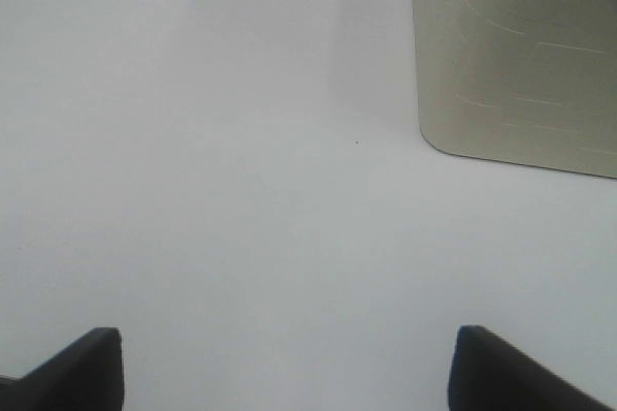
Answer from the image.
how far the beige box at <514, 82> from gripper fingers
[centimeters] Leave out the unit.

31

